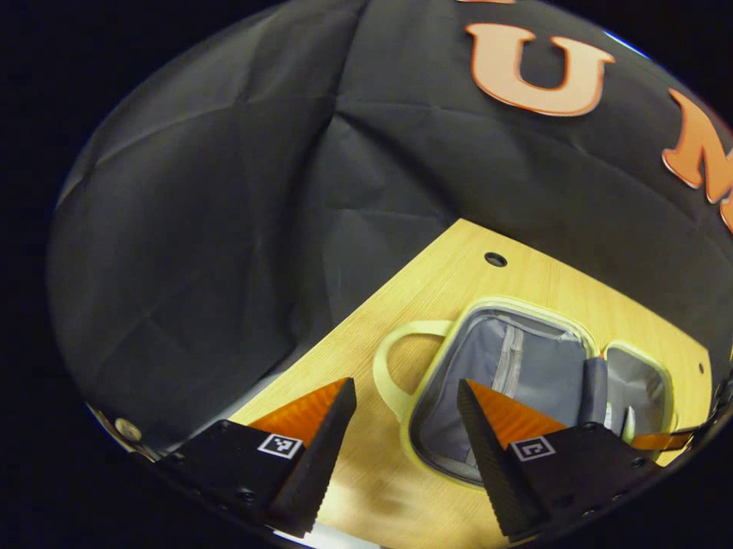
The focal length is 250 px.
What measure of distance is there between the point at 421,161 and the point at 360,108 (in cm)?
22.8

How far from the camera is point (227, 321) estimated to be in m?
0.54

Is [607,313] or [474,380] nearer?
[474,380]

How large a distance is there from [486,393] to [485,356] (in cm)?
19.9

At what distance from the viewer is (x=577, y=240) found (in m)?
0.42

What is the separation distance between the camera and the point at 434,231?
667 millimetres

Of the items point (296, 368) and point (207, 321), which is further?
point (207, 321)

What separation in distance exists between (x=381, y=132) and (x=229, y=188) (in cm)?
38.2

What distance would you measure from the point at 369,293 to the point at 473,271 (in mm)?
381

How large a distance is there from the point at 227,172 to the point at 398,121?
1.323 feet

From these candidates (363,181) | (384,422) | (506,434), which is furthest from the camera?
(363,181)

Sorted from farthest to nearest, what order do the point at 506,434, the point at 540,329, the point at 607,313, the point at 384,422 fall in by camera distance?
the point at 607,313, the point at 540,329, the point at 384,422, the point at 506,434

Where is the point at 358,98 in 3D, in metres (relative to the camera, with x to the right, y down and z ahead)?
(-0.048, -0.493, 0.452)

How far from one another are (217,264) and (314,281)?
1.087 feet

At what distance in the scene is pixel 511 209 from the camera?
0.50 m

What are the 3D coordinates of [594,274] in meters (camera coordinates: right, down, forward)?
(0.589, -0.004, 0.425)

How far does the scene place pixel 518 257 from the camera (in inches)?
19.99

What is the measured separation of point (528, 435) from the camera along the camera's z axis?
59 mm

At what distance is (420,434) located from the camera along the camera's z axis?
0.636ft

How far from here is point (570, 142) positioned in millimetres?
282

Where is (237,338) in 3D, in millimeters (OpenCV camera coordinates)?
(-372, 198, 591)

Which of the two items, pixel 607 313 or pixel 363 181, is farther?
pixel 363 181

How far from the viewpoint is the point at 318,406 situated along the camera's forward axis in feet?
0.35
